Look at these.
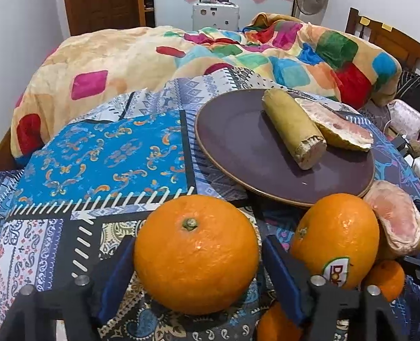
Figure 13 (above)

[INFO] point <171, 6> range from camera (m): 1.409
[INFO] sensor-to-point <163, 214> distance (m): 0.101
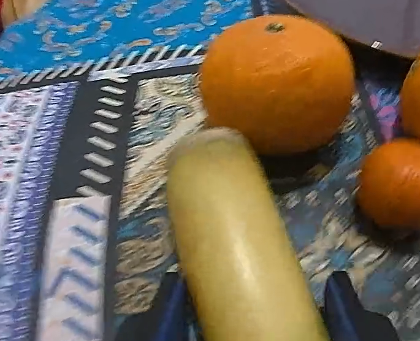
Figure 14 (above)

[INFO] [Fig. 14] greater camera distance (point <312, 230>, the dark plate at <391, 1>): dark plate at <391, 1>
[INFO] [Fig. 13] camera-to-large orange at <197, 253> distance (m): 0.082
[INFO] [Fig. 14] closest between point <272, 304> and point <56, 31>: point <272, 304>
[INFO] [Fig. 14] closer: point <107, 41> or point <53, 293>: point <53, 293>
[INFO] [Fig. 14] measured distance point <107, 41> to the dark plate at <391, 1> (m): 0.207
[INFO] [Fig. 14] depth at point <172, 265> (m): 0.142
